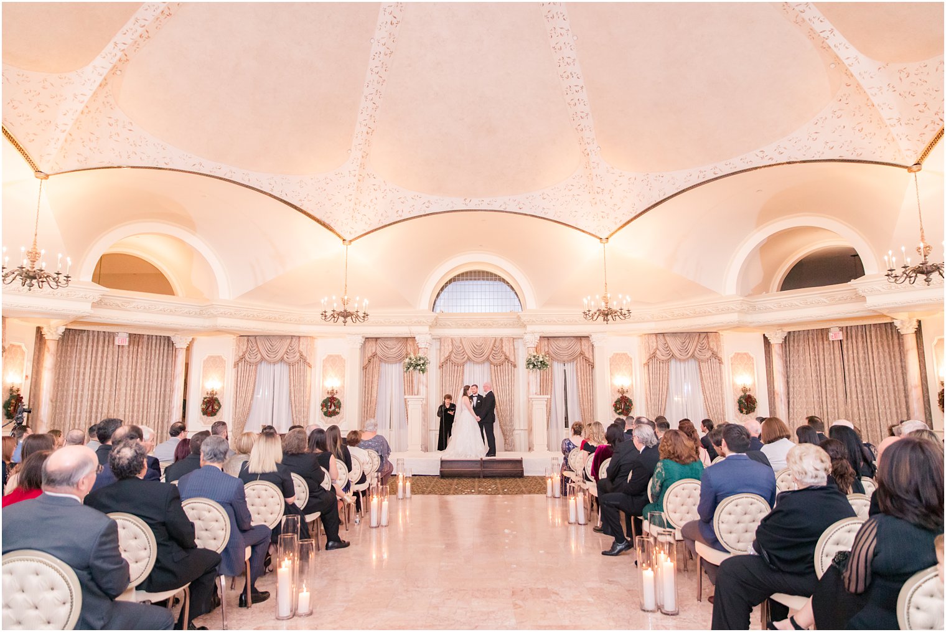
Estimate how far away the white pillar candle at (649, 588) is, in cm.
453.9
